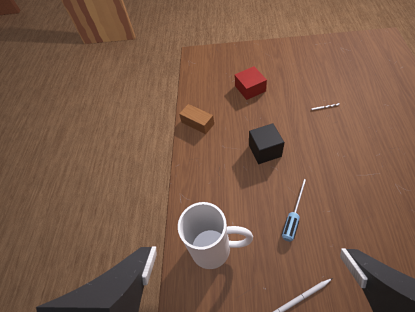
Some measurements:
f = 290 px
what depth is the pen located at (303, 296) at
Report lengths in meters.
It's about 0.42 m away.

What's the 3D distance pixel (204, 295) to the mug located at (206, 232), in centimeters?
Best guess: 10 cm.

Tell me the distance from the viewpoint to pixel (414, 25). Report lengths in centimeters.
It's about 201 cm away.

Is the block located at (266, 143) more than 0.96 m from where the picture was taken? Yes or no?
No

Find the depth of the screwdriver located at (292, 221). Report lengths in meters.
About 0.47 m from the camera.

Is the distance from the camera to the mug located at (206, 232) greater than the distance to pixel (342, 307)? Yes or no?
Yes

